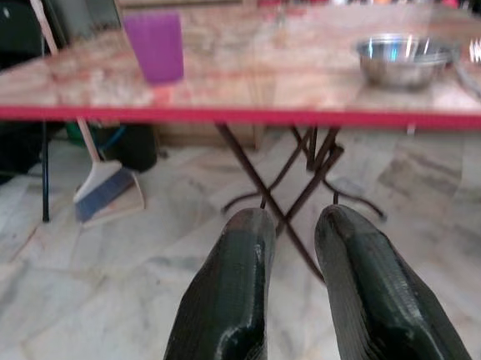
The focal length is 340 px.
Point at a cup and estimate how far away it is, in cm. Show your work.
Position in the image: (152, 46)
Opposite edges: (133, 49), (182, 46)
Apparent size = sqrt((182 - 133)^2 + (49 - 46)^2) = 49 px
Actual size ≈ 6.4 cm
Distance from the camera = focal length * actual size / apparent size = 340 * 6.4 / 49 = 44.4 cm
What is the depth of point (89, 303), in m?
1.053
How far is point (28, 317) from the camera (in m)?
1.025
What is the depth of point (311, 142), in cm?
112.9
